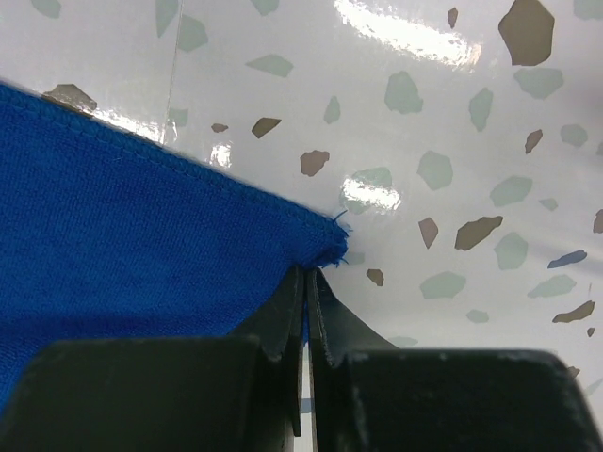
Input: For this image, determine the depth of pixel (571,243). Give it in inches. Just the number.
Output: 6.0
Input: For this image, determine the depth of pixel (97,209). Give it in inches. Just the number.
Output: 5.2
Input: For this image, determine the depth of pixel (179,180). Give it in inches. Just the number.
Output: 5.0
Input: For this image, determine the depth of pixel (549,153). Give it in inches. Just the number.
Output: 5.3
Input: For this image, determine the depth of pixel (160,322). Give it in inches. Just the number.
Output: 6.2
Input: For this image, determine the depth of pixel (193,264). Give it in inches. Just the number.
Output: 5.7
